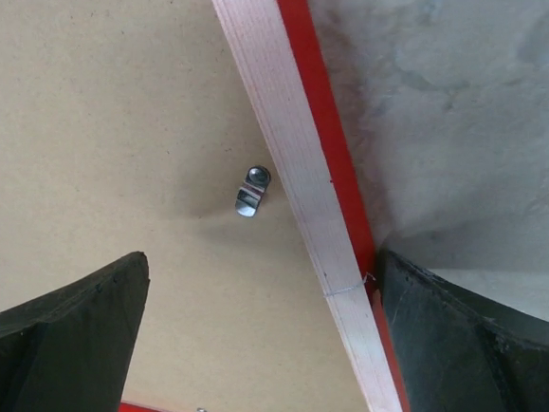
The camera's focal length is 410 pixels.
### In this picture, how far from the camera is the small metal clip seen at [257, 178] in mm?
147 millimetres.

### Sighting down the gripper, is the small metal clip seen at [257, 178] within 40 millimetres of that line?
Yep.

